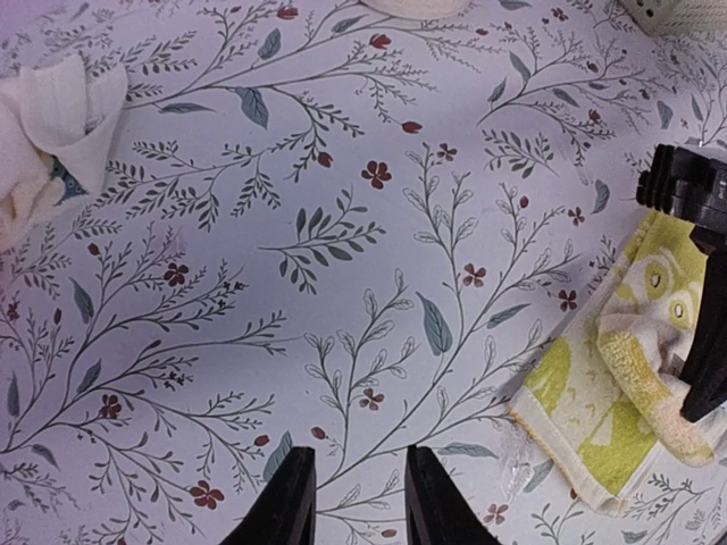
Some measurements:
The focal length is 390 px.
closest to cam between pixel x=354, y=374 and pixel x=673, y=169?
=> Pixel x=673, y=169.
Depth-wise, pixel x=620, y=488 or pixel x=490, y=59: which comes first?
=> Pixel x=620, y=488.
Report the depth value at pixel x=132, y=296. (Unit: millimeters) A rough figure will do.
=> Around 198 mm.
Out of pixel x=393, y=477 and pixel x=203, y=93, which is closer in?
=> Pixel x=393, y=477.
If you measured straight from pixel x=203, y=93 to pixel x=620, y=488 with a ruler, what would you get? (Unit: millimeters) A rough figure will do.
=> Around 379 mm.
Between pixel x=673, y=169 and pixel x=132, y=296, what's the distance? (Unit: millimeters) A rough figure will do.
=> Around 263 mm.
